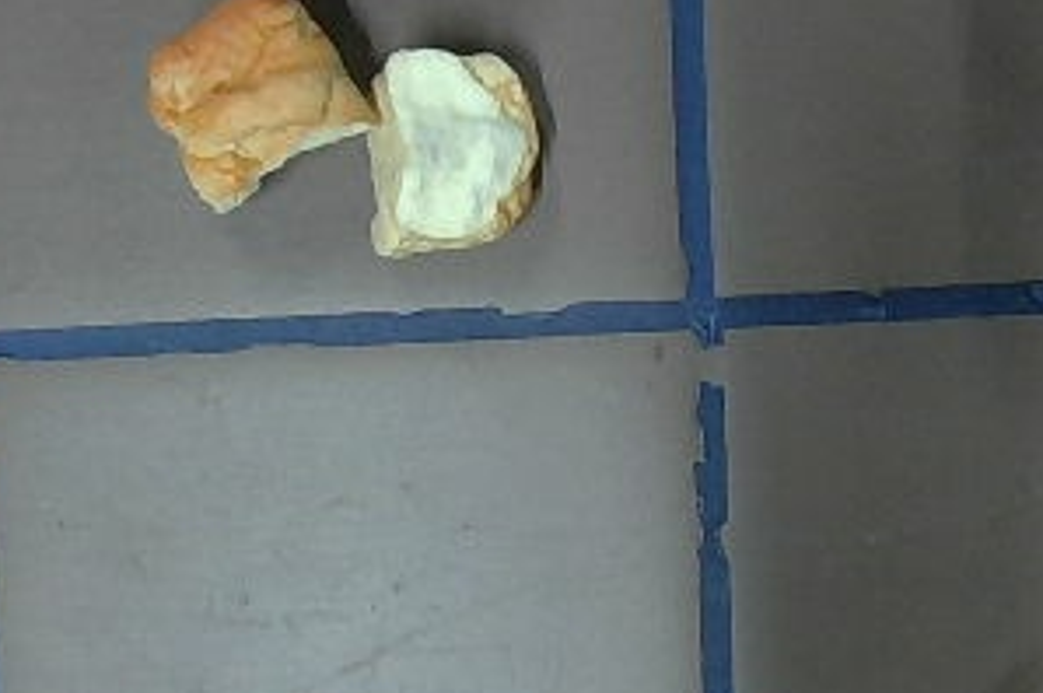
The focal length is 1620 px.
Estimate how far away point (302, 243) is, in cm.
50.2
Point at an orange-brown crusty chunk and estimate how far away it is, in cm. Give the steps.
Location: (253, 89)
Opposite edges: (172, 136), (330, 46)
Apparent size = √((330 − 172)² + (136 − 46)²) = 182 px
Actual size ≈ 5.2 cm
Depth = focal length × actual size ÷ apparent size = 1620 × 5.2 ÷ 182 = 46.3 cm
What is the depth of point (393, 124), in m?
0.464
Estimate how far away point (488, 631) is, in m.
0.520
